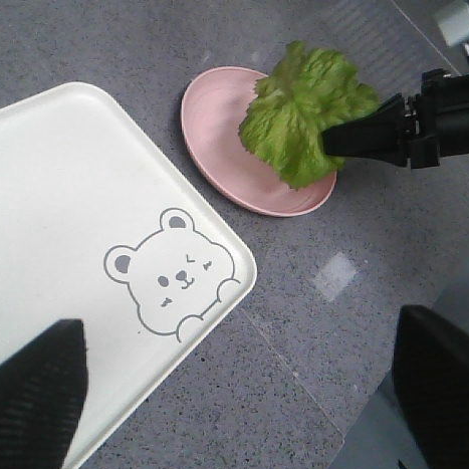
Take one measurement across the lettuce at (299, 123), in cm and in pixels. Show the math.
True size: about 12.5 cm
Opposite edges: (267, 162), (351, 63)
Apparent size = sqrt((351 - 267)^2 + (162 - 63)^2) = 130 px
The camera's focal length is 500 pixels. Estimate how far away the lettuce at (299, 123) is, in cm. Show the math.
Distance from the camera = focal length * true size / apparent size = 500 * 12.5 / 130 = 48.1 cm
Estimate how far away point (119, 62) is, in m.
0.539
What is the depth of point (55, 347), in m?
0.100
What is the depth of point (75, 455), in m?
0.350
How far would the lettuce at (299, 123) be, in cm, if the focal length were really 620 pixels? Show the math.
Distance from the camera = focal length * true size / apparent size = 620 * 12.5 / 130 = 59.6 cm
